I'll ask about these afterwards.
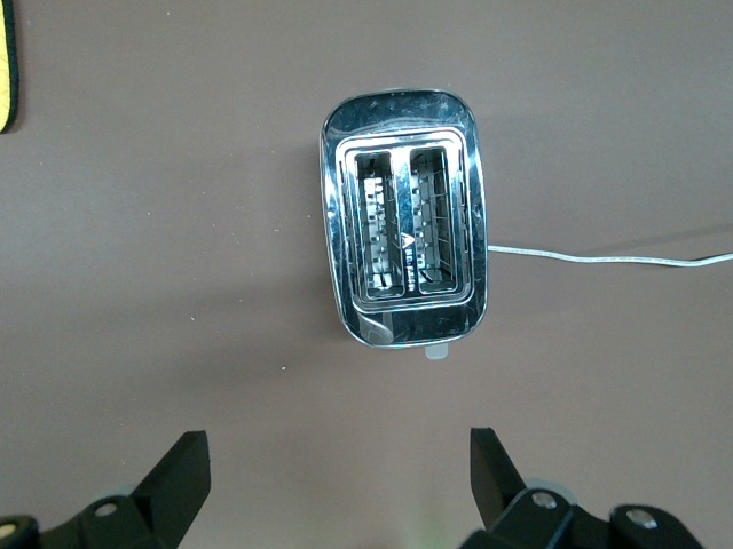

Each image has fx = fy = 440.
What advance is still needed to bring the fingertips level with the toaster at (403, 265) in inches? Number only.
11.1
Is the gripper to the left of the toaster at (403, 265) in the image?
Yes
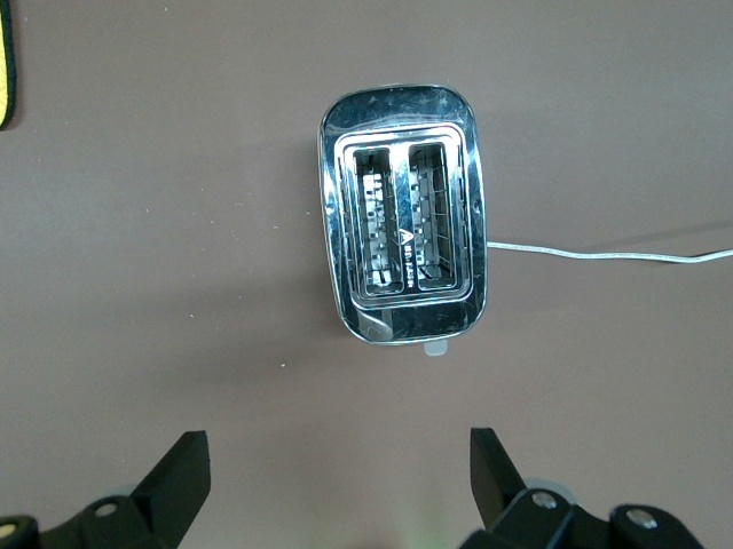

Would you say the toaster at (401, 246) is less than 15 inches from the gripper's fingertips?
Yes
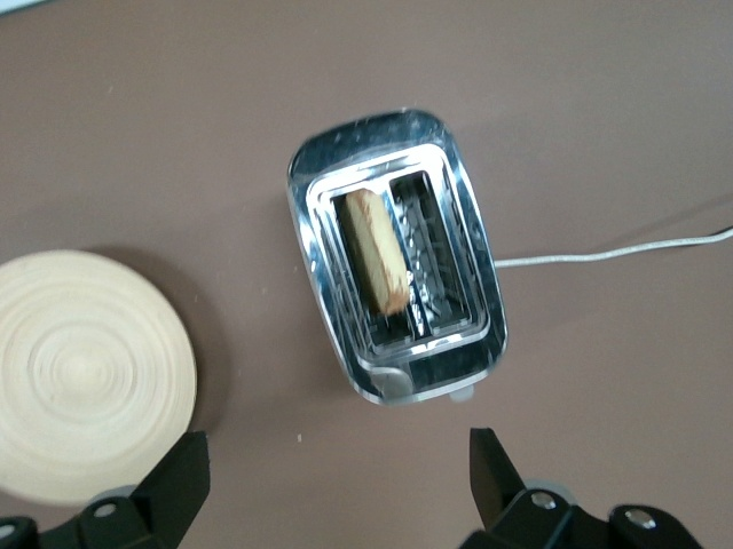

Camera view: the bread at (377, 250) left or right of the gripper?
right
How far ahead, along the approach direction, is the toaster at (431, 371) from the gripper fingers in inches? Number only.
8.8
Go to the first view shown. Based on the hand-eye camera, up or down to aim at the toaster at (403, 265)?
up
